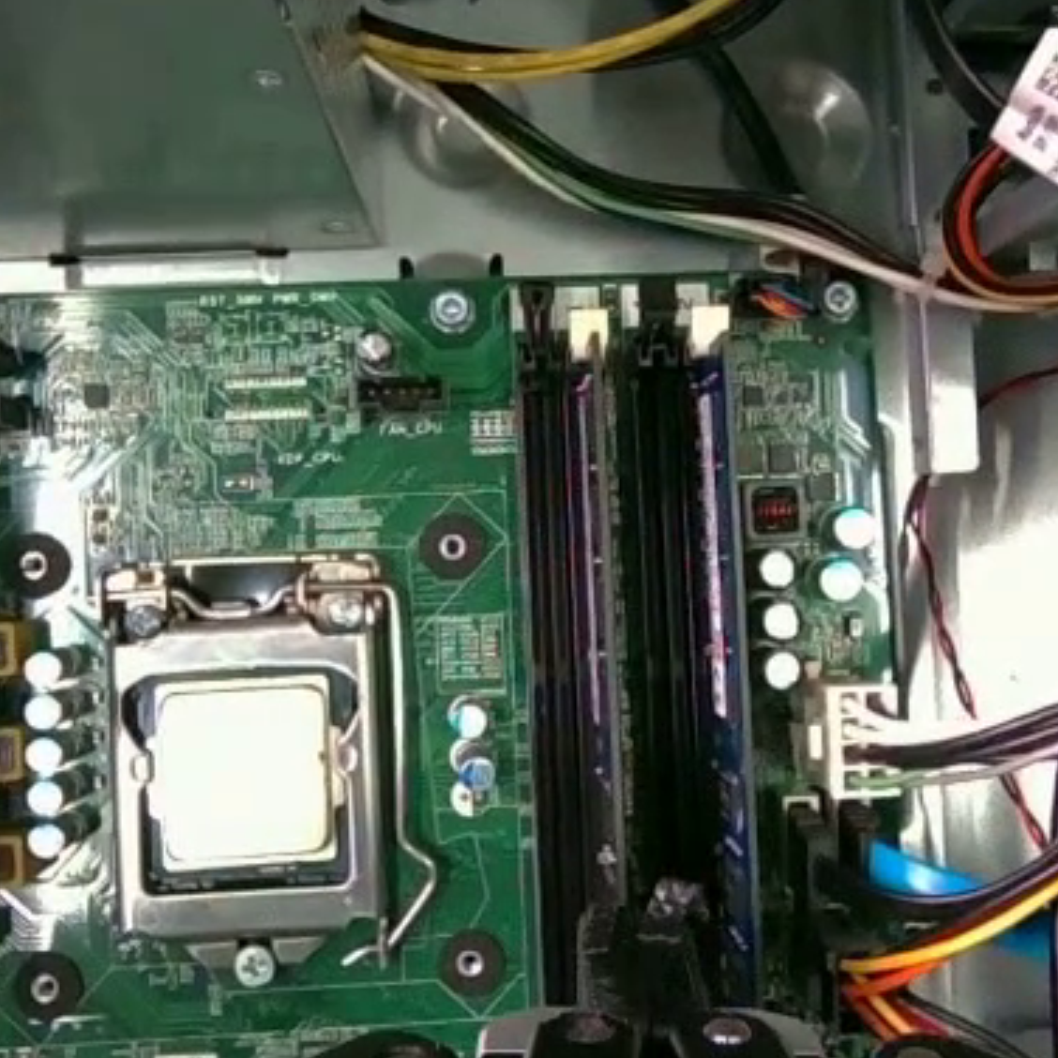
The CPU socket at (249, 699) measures 0.046m across.
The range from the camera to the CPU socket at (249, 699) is 0.196m.
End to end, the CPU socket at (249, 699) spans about 0.066m.
